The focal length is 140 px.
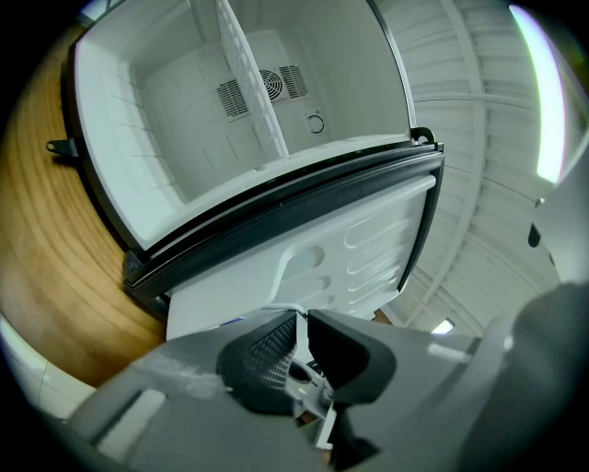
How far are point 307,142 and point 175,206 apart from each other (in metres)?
0.32

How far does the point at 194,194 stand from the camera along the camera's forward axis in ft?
0.92

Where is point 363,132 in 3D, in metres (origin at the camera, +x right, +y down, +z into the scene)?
(0.130, -0.217, 0.225)

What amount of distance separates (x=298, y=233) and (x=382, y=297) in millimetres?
323

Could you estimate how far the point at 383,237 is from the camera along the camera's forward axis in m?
0.19

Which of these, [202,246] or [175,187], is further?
[175,187]

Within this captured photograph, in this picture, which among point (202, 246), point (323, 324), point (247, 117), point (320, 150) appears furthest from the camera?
point (247, 117)

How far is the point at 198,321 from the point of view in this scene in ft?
0.34

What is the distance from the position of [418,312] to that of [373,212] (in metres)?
3.55

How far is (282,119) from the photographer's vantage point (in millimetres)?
265

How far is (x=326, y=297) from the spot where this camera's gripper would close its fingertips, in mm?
122

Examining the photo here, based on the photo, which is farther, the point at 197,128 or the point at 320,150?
the point at 197,128

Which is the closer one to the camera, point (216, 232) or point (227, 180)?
point (216, 232)

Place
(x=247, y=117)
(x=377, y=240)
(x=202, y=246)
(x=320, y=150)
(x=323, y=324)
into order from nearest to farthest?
(x=323, y=324), (x=202, y=246), (x=320, y=150), (x=377, y=240), (x=247, y=117)

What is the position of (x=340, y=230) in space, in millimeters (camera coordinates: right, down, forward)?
(39, -8, 128)

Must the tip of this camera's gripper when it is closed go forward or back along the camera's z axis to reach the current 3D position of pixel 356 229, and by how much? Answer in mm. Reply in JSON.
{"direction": "forward", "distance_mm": 50}

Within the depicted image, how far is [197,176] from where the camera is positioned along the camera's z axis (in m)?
0.27

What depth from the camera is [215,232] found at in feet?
0.35

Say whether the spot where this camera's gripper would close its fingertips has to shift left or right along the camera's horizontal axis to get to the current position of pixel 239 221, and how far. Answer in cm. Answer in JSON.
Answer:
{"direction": "left", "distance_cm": 5.7}

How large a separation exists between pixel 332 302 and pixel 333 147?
245mm

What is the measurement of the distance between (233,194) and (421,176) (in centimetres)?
22.6

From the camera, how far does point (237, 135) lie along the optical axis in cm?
25.7

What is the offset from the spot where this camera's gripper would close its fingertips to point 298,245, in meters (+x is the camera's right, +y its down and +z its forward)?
(-0.009, -0.048, 0.010)

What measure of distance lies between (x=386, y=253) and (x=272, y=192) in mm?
209

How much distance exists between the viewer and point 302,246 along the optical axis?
121 millimetres

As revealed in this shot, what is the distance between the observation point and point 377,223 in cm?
16.7

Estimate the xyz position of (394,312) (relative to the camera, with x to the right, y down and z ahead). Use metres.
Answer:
(2.431, 1.886, 2.927)
